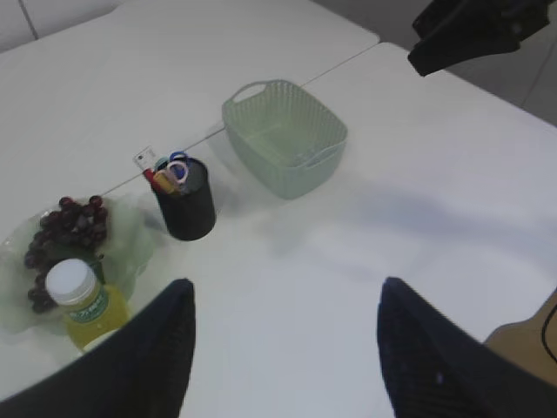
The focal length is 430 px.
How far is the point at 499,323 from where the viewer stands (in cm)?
57.4

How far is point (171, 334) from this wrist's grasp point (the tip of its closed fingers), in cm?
3.5

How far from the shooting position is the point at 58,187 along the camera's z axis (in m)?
0.751

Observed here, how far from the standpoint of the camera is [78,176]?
767mm

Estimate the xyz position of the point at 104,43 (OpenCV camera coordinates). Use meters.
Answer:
(-0.426, -0.370, 1.052)

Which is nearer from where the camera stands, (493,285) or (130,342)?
(130,342)

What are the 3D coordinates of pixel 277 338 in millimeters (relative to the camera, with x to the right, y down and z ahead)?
(-2, 189, 566)

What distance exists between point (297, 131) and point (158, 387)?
2.454ft

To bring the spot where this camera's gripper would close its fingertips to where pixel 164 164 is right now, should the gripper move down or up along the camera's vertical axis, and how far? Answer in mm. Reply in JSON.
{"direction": "up", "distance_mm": 77}

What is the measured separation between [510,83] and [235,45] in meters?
0.921

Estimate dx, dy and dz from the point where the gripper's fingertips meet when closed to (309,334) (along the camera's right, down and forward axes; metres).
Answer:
(0.038, 0.154, 0.448)

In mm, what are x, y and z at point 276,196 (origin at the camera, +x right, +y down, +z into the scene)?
(-4, 3, 725)

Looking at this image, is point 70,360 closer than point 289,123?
Yes

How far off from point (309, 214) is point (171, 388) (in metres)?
0.604

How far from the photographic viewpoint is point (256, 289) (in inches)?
24.12

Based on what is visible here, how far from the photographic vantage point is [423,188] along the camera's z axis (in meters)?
0.728

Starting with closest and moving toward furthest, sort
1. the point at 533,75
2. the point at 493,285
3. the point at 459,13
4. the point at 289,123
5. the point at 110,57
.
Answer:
the point at 459,13 < the point at 493,285 < the point at 289,123 < the point at 110,57 < the point at 533,75

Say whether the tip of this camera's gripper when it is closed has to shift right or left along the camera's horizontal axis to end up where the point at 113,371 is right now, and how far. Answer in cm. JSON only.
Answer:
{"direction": "left", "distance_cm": 3.1}

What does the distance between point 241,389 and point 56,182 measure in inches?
19.34

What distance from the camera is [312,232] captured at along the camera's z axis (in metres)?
0.675

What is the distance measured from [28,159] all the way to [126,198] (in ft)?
0.744

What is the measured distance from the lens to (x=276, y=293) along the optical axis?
23.98 inches

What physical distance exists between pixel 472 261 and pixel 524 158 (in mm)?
259

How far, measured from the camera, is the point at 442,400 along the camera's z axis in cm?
7.7

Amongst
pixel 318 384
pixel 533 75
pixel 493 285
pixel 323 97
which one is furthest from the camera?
pixel 533 75

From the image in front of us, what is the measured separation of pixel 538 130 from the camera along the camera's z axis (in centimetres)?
81.5

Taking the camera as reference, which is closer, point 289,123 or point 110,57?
point 289,123
